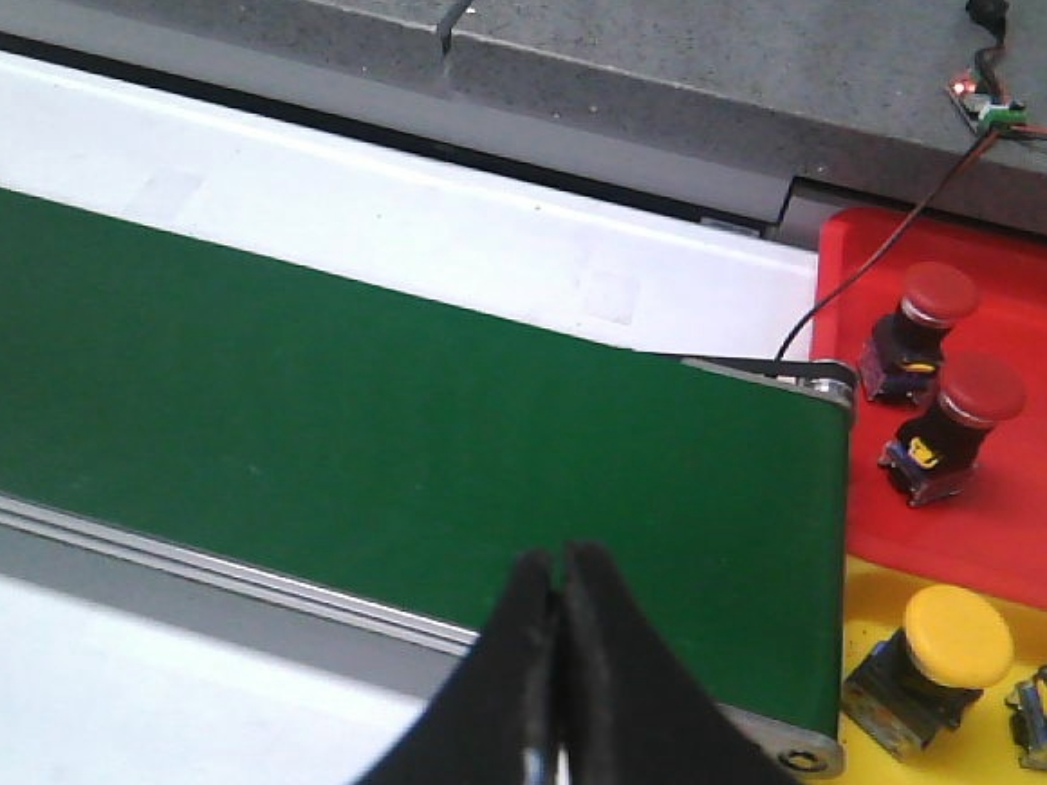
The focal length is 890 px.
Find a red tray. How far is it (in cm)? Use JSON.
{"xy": [1038, 535], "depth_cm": 43.2}
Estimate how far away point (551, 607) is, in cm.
9.5
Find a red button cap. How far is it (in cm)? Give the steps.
Location: (982, 390)
Endpoints: (941, 390), (1024, 390)
Apparent size = 1024 - 941 = 83 px
Actual size ~ 3.5 cm
Distance = focal length * actual size / apparent size = 890 * 3.5 / 83 = 37.5 cm
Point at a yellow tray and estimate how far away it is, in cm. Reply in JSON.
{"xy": [966, 782], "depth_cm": 35.4}
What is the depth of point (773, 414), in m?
0.378
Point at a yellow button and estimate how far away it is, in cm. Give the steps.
Location: (959, 637)
Endpoints: (908, 637), (1011, 637)
Apparent size = 1011 - 908 = 103 px
Actual size ~ 3.5 cm
Distance = focal length * actual size / apparent size = 890 * 3.5 / 103 = 30.2 cm
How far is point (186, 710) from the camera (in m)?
0.346
